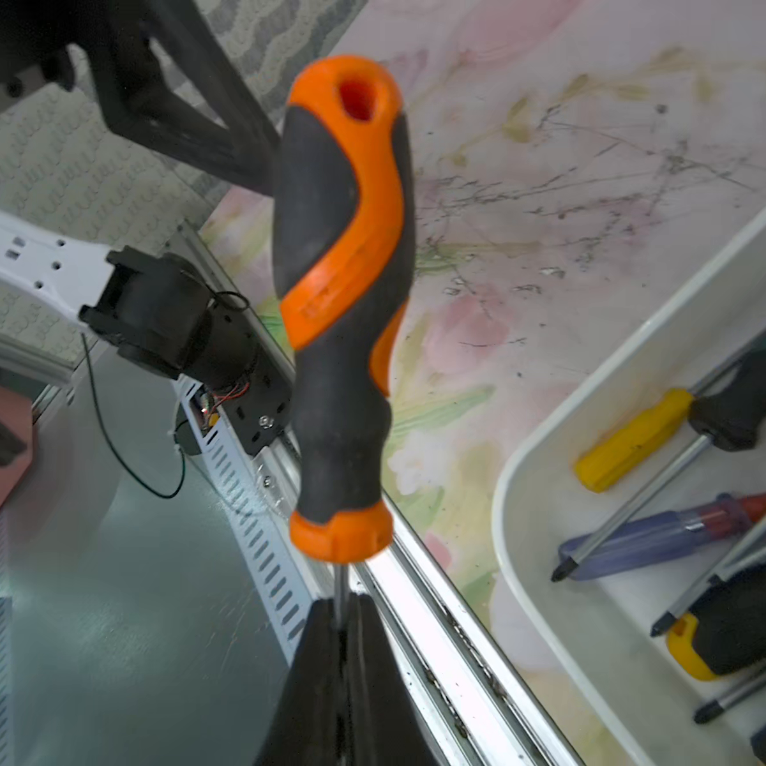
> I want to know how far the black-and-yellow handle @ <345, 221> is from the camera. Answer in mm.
Depth: 66mm.
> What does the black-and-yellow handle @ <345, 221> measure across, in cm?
Just about 2.1cm.
